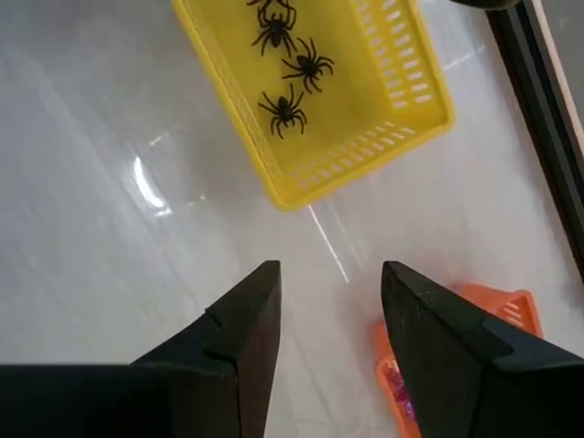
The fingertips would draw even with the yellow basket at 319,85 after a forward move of 17 cm.
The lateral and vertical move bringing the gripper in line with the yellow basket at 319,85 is 0 cm to the left and 5 cm up.
